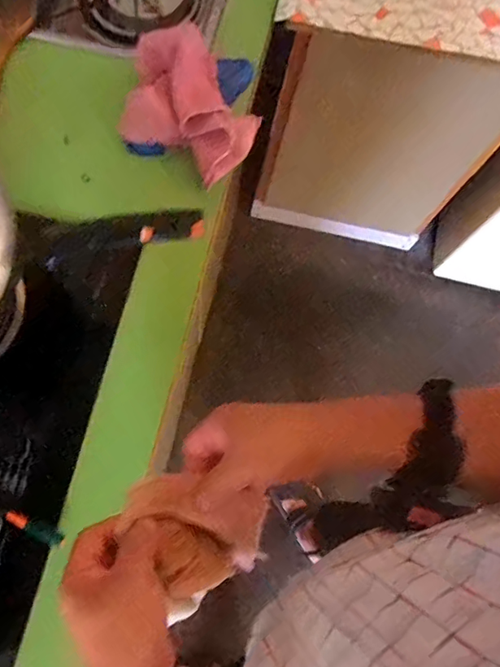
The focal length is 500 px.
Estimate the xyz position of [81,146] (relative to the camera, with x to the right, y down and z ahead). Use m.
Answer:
(-0.251, -0.273, 0.733)

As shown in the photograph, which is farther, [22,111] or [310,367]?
[310,367]

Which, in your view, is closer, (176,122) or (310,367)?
(176,122)

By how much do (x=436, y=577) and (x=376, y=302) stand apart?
1.343 metres

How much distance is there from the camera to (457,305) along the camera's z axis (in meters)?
1.584

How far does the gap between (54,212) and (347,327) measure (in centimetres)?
109.6

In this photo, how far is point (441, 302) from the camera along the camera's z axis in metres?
1.589

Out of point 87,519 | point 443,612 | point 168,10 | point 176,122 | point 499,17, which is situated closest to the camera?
point 443,612

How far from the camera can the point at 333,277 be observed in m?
1.599

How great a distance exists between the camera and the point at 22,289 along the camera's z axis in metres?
0.650

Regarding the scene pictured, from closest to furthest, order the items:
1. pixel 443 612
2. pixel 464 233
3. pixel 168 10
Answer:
pixel 443 612
pixel 168 10
pixel 464 233

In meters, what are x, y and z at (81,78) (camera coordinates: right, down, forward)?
(-0.259, -0.384, 0.762)

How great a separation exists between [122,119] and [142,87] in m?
0.056

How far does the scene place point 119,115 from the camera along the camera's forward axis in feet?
2.419

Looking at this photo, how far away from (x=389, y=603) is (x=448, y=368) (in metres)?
1.367

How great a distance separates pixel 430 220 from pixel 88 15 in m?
1.001

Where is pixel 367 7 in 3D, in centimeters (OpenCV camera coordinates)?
(17.9, -51.5, 85.9)

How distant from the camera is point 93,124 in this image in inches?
29.15

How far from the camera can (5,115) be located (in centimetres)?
74.6

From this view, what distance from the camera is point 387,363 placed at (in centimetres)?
162.3

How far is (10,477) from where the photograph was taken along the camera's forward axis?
1.954 feet

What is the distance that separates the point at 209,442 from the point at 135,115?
0.523m

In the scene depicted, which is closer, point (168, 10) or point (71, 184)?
point (71, 184)
